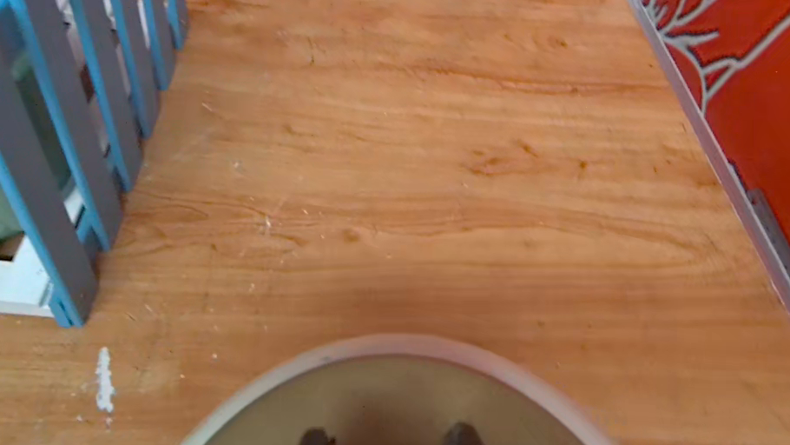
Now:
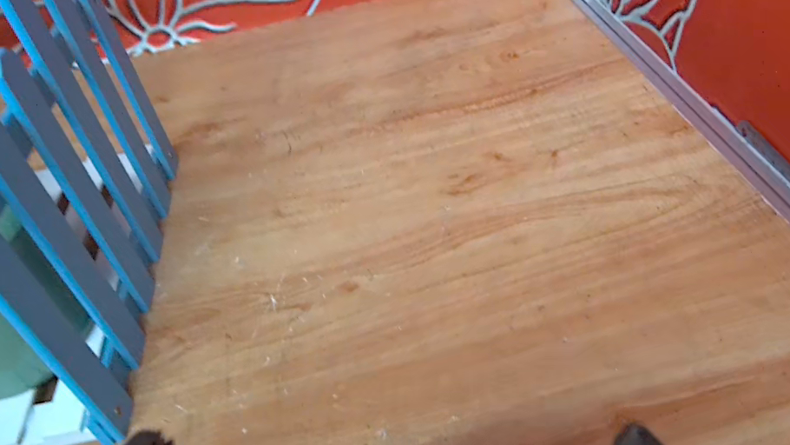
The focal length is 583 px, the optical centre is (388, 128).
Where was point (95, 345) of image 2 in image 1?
[72, 211]
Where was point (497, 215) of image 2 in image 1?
[515, 210]
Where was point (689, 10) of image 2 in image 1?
[744, 62]
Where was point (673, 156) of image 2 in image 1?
[696, 209]
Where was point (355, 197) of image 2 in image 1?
[373, 139]
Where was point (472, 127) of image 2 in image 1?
[506, 105]
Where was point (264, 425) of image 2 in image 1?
[237, 357]
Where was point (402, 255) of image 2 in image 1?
[411, 219]
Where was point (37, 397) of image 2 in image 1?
out of view
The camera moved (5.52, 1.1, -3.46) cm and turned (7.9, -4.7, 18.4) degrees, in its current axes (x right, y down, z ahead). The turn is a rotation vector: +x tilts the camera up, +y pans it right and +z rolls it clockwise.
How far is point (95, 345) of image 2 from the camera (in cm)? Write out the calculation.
In image 1: (72, 211)
Lens distortion: small, but non-square pixels can throw off triangulation
Depth by eye ≈ 32.2 cm
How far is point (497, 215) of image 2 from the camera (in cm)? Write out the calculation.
In image 1: (515, 210)
Lens distortion: small
Without the rotation = (515, 210) rotated by (-7.9, 4.7, -18.4) degrees = (603, 241)
Parallax in x = 603 - 497 = 106 px
Pixels from centre = 603 - 388 = 215 px
Depth = (focal length * move right - pixels from centre * move ahead) / parallax = (583 * 5.52 - 215 * (-3.46)) / 106 = (3218.16 - (-743.9)) / 106 = 3962.06 / 106 = 37.4 cm
